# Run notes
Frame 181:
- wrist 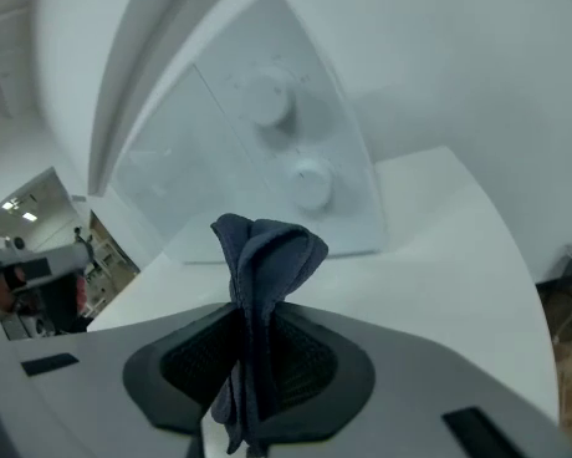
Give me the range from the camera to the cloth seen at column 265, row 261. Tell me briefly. I'd say 10.4 centimetres.
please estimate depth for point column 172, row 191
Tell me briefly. Somewhere near 24.4 centimetres.
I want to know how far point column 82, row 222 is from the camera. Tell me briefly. I'd estimate 377.7 centimetres.
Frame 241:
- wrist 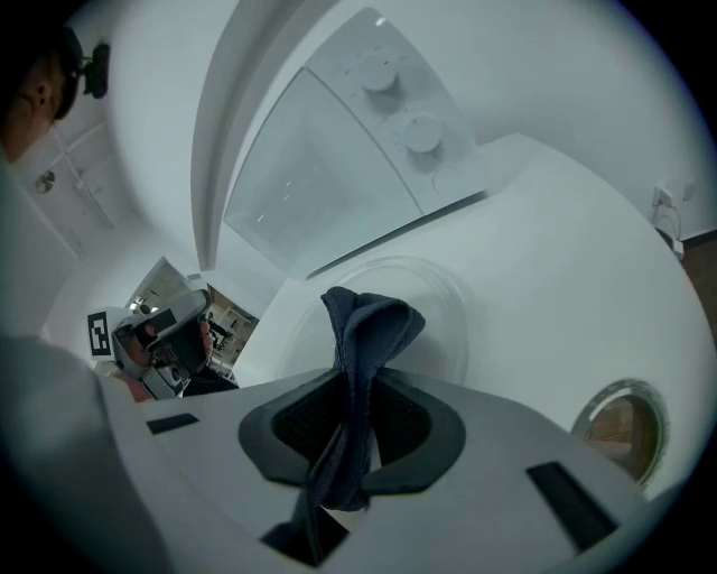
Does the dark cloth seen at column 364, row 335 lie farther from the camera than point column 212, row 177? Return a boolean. False
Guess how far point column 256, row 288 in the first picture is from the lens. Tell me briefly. The camera is 9.9 centimetres from point column 256, row 288 in the first picture.
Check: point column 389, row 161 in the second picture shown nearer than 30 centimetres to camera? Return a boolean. True
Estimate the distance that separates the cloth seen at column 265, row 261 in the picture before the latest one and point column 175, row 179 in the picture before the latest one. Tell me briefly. Best guess: 20.3 centimetres.
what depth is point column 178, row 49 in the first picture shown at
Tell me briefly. Somewhere near 41.5 centimetres.
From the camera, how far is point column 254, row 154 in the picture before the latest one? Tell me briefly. Maybe 16.5 centimetres.
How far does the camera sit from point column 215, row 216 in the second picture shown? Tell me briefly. Its depth is about 107.0 centimetres.
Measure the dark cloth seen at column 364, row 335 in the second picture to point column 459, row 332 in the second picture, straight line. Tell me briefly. About 8.7 centimetres, straight-line.
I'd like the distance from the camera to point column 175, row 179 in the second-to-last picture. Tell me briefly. Approximately 22.5 centimetres.
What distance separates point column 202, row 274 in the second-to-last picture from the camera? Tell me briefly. Point column 202, row 274 in the second-to-last picture sits about 36.4 centimetres away.
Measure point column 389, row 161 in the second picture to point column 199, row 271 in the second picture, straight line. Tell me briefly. About 304.8 centimetres apart.
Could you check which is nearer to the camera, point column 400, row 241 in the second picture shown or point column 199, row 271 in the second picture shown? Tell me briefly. I'd say point column 400, row 241 in the second picture shown.
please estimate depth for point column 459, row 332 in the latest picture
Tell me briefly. 12.8 centimetres from the camera.
